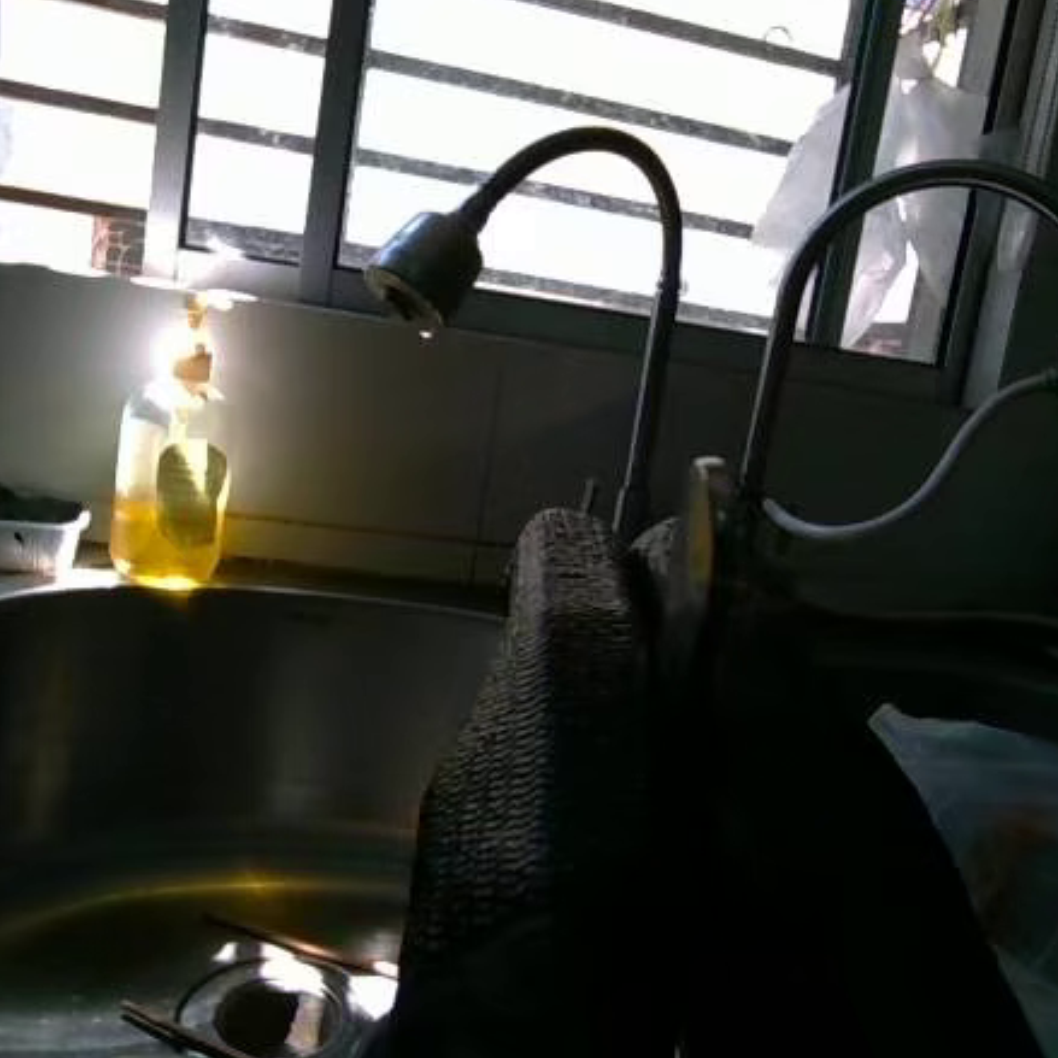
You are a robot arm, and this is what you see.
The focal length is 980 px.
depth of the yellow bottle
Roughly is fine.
about 62 centimetres

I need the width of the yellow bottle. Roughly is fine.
about 7 centimetres

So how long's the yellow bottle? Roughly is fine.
about 19 centimetres

